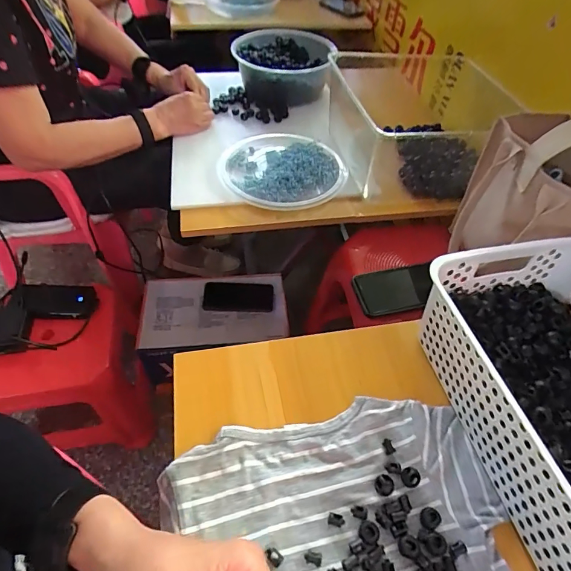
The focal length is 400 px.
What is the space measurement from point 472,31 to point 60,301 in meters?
1.400

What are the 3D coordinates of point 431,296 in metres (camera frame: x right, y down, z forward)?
(0.154, 0.012, 0.422)

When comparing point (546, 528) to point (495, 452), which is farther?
point (495, 452)

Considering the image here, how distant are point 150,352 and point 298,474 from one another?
57.4 centimetres

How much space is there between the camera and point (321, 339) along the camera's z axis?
1.579 ft

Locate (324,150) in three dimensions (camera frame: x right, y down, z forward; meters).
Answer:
(0.077, -0.265, 0.786)

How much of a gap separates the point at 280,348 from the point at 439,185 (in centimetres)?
47.0

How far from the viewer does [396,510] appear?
1.163 feet

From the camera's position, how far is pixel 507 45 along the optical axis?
132.3cm

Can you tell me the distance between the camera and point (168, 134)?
2.620 feet

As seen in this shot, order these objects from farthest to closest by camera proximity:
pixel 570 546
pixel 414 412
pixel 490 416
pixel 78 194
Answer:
1. pixel 78 194
2. pixel 414 412
3. pixel 490 416
4. pixel 570 546

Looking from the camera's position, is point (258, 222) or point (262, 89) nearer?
point (258, 222)

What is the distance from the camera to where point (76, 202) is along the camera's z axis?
828 mm

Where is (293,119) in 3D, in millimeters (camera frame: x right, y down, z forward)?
(18, -363, 872)

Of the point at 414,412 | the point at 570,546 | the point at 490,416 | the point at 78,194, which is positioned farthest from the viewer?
the point at 78,194

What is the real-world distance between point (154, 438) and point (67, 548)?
2.394 ft

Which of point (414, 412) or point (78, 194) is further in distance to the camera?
point (78, 194)

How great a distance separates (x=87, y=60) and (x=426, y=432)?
45.83 inches

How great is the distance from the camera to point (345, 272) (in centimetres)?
78.7

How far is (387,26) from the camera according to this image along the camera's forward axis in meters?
1.195

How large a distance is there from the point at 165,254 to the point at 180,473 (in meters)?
0.955

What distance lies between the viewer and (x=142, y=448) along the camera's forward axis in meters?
0.929

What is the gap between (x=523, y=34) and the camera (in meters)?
1.284
